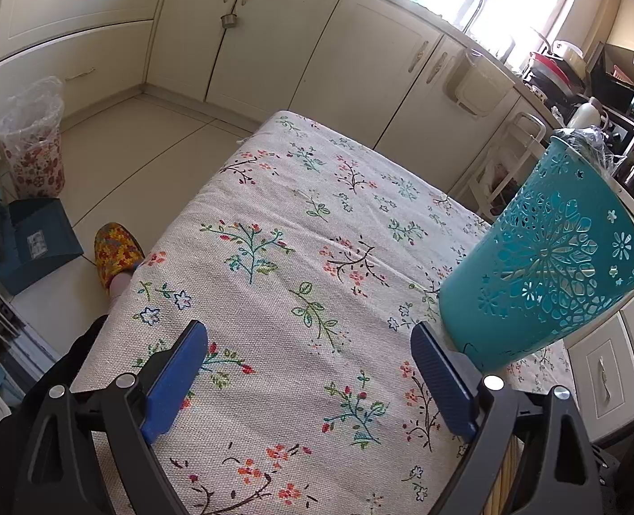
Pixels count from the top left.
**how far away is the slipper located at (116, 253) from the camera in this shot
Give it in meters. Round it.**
Roughly 0.42 m from the viewpoint.

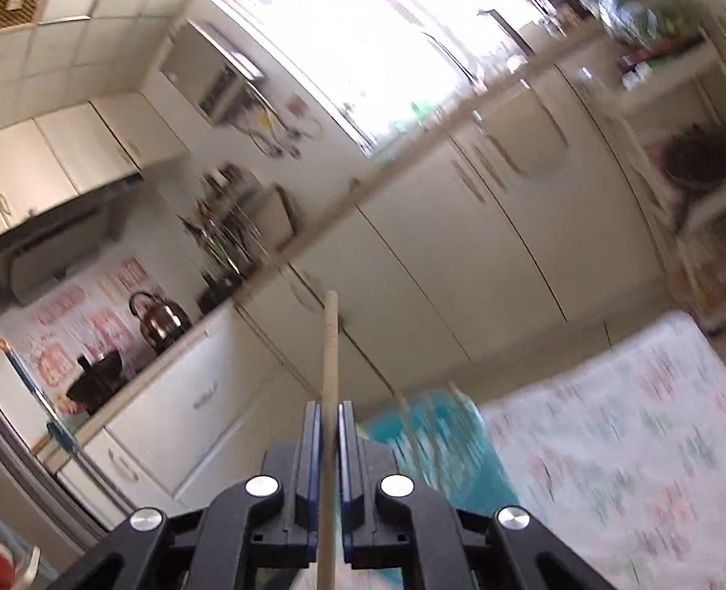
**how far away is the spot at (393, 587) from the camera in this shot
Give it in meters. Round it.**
Roughly 0.24 m from the viewpoint.

